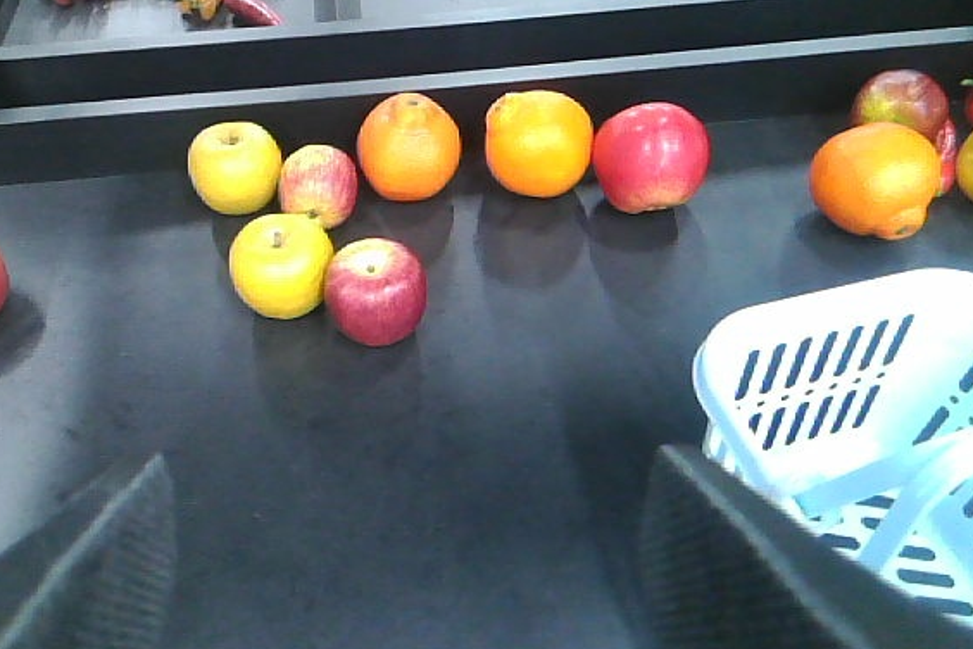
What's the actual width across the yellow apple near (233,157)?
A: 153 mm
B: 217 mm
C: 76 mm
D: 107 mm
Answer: C
